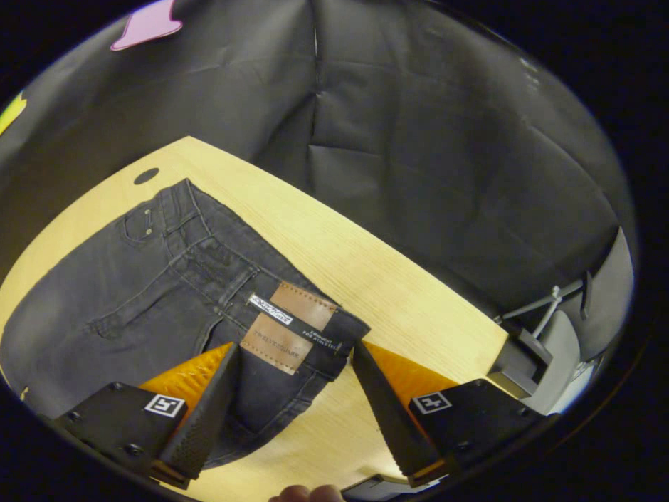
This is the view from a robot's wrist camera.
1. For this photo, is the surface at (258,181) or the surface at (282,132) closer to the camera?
Should be the surface at (258,181).
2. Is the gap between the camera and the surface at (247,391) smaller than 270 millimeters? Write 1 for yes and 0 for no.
1
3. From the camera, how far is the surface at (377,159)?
The camera is 709 millimeters from the surface at (377,159).
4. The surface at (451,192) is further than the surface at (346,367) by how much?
Looks like 555 millimeters.
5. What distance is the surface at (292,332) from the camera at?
145 millimeters from the camera.
